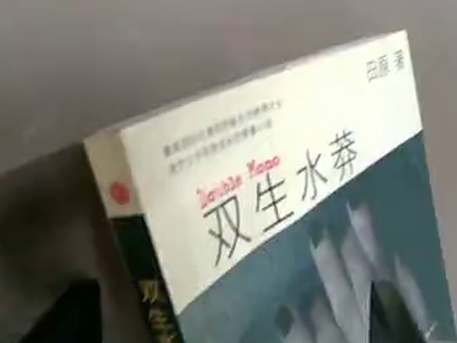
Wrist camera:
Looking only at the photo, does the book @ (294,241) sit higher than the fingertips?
yes
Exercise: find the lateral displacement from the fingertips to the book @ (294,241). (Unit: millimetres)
right: 18 mm
